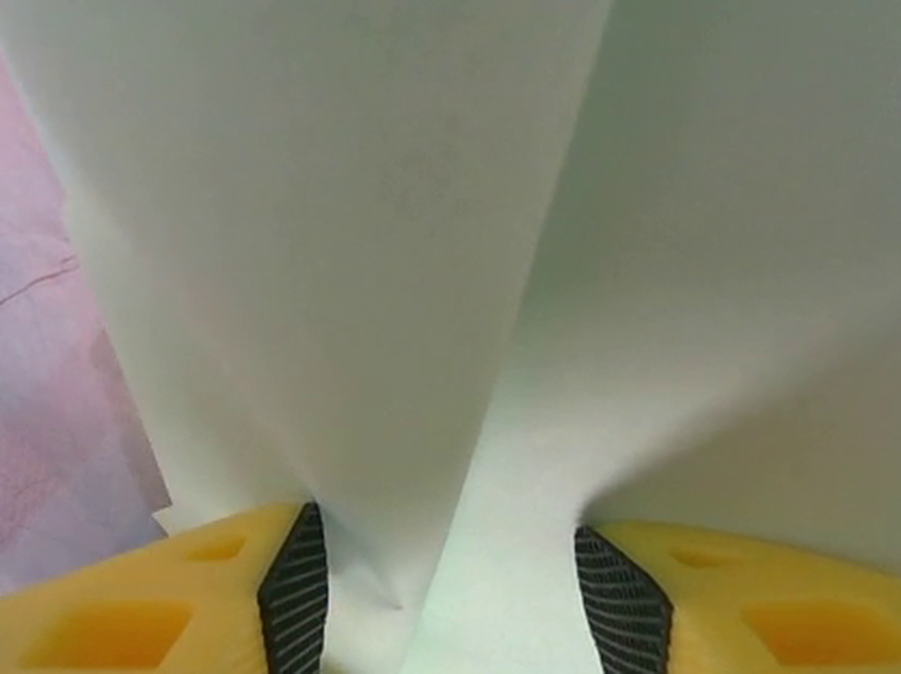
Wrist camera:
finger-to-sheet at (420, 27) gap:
5.9cm
